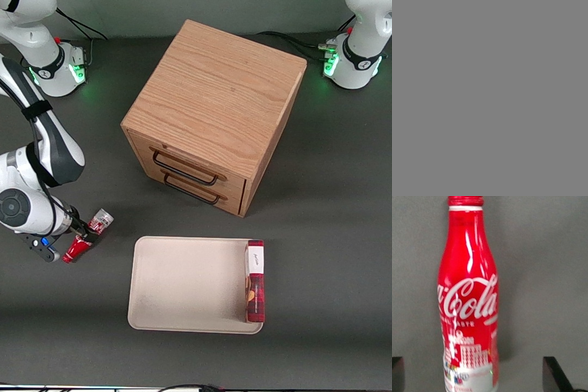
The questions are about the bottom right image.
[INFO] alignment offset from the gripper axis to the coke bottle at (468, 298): left 0 cm, up 4 cm
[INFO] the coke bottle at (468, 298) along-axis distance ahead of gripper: 3 cm
